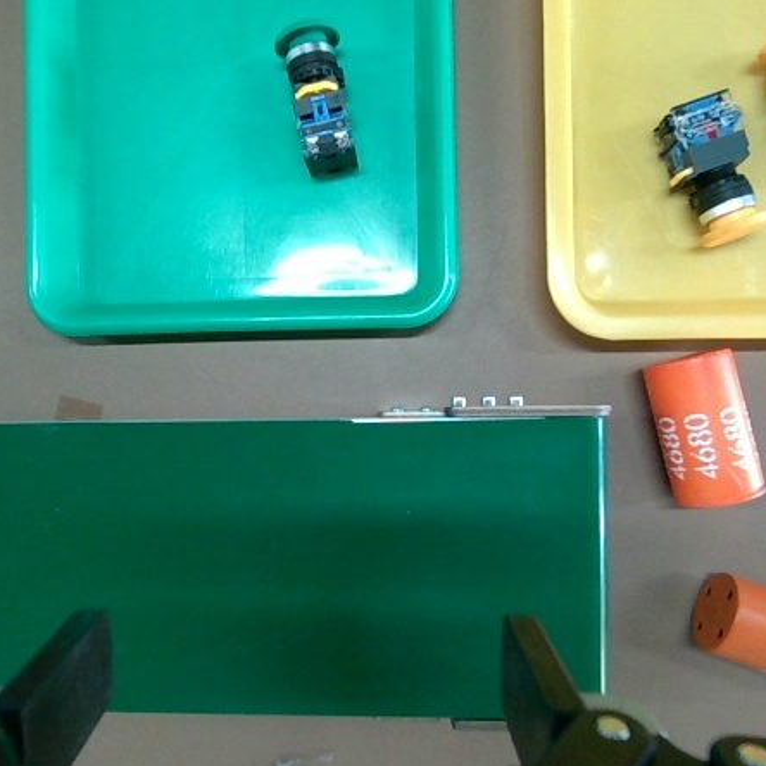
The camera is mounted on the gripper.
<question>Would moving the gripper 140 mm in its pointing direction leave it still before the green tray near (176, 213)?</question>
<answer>Yes</answer>
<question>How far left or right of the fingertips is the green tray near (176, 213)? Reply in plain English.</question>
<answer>The lateral offset of the green tray near (176, 213) from the gripper fingertips is 9.7 cm left.</answer>
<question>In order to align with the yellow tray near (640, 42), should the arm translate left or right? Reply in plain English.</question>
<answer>To grasp the yellow tray near (640, 42), the jaws have to slide right.</answer>
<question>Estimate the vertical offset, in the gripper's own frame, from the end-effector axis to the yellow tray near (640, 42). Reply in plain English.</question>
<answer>The gripper's vertical error to the yellow tray near (640, 42), expressed in its own frame, is 23.7 cm up.</answer>
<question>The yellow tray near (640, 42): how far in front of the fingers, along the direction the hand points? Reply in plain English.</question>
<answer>The approach depth from the fingertips to the yellow tray near (640, 42) is about 25.6 cm.</answer>
